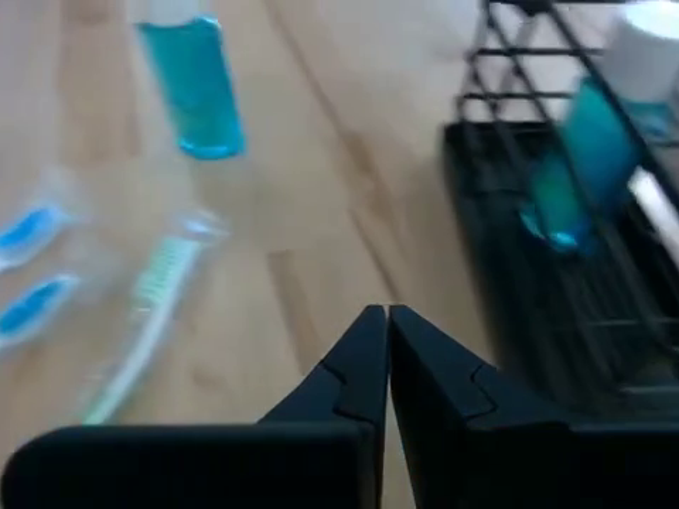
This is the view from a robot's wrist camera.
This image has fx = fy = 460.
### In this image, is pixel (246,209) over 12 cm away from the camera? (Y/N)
Y

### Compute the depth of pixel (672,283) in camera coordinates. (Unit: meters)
0.185 m

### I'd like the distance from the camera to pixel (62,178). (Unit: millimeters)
226 mm

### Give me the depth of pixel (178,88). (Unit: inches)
8.0 in

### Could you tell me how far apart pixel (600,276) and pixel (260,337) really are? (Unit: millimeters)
141 mm

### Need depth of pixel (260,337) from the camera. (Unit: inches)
7.0 in

